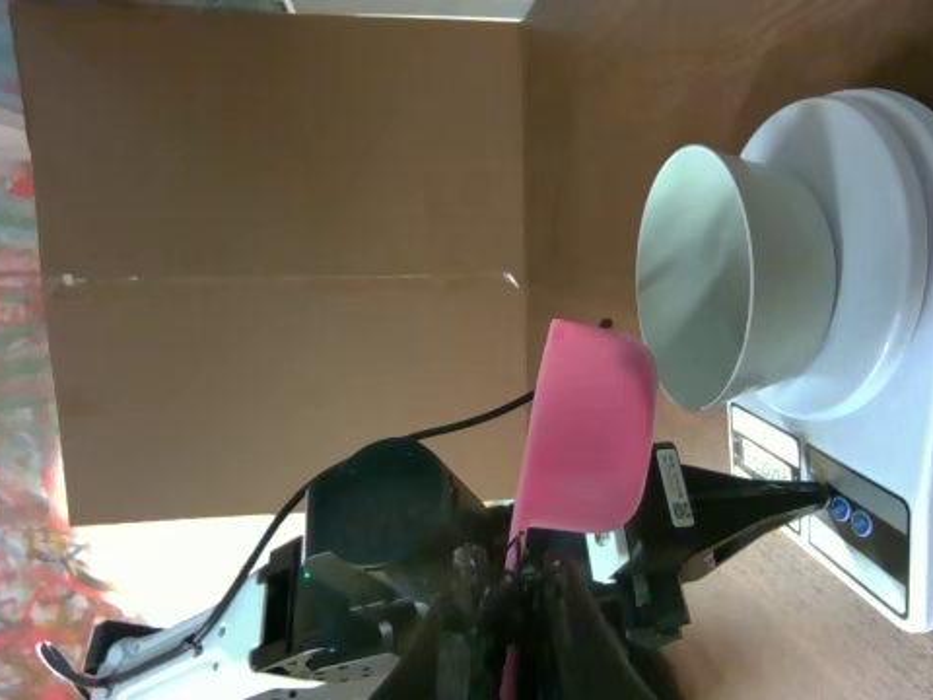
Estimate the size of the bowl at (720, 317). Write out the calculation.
Physical size ~ 9.7 cm
Edge pixels: (736, 156), (736, 395)
Size in the image = 395 - 156 = 239 px
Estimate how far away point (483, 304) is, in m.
1.091
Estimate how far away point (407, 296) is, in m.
1.066
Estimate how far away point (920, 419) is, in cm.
23.9
